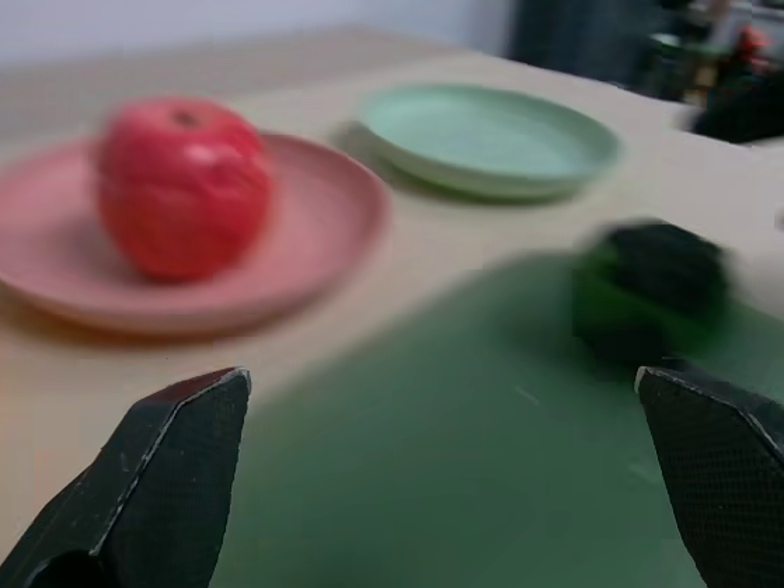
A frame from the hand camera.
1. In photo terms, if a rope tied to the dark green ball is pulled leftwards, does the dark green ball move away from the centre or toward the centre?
Toward the centre
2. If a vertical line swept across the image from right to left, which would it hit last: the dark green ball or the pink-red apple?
The pink-red apple
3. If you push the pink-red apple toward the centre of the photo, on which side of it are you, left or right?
Left
